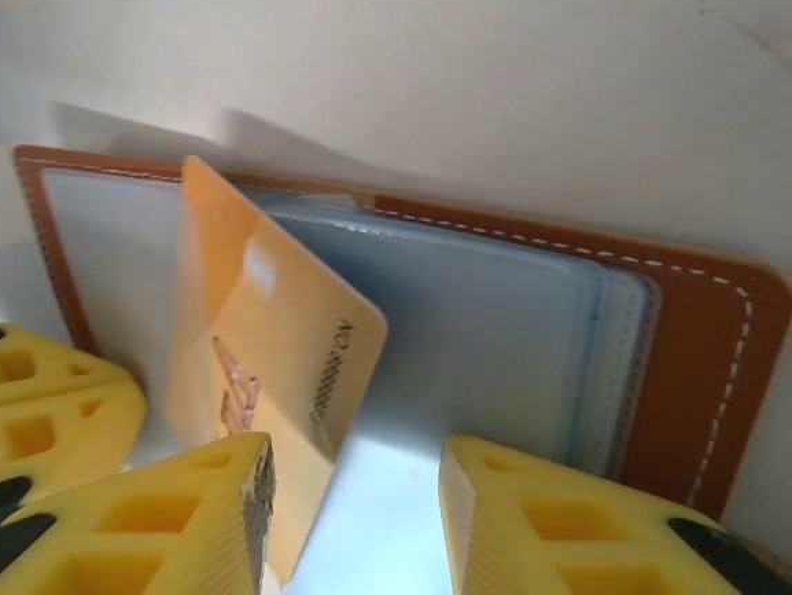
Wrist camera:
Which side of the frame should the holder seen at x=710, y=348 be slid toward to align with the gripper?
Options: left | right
left
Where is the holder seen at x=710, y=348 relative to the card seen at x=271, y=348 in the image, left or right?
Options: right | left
right
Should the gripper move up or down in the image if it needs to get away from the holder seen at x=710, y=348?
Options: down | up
down
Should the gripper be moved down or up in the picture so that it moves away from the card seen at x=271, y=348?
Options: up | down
down
